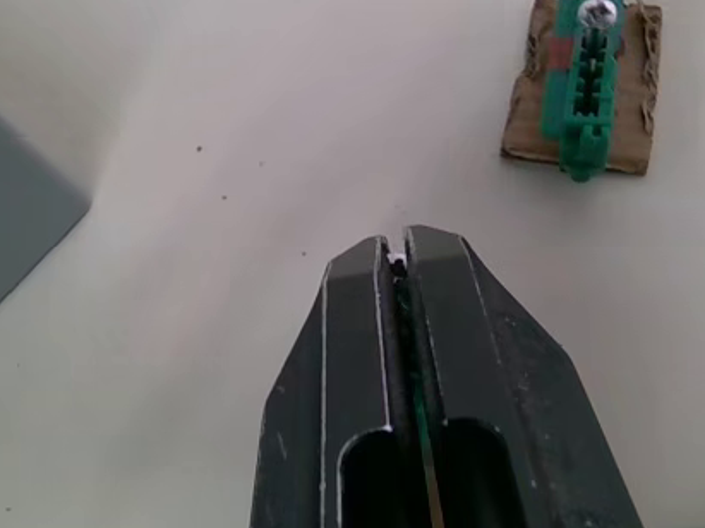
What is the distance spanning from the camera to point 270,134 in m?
0.13

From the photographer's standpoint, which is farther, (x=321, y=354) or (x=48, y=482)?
(x=48, y=482)

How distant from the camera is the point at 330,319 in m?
0.08

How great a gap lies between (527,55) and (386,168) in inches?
1.35

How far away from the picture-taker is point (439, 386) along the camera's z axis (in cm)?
6.5

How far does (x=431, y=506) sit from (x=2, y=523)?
0.261 ft

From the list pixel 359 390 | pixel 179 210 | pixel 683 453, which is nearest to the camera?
pixel 359 390

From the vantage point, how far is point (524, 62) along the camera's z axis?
123mm

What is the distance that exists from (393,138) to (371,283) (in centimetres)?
4.6

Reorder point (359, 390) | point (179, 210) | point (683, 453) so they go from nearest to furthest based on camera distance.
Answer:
1. point (359, 390)
2. point (683, 453)
3. point (179, 210)

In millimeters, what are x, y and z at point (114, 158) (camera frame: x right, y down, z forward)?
(-48, -21, 133)

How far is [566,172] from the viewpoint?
0.376 feet

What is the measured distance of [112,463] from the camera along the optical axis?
11.0 cm

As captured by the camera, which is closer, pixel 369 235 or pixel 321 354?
pixel 321 354

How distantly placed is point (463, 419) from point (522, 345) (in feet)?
0.04

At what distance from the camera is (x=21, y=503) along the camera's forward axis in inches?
4.34

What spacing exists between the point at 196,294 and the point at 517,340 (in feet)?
0.21

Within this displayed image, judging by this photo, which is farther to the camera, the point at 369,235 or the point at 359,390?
the point at 369,235

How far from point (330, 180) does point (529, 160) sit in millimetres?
35

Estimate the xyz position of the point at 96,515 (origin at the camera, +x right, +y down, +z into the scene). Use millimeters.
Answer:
(-40, 40, 107)

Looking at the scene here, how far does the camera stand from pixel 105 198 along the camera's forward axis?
0.13 metres

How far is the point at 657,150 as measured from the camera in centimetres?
11.3

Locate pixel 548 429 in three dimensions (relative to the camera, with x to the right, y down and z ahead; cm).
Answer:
(1.8, 1.5, 6.2)
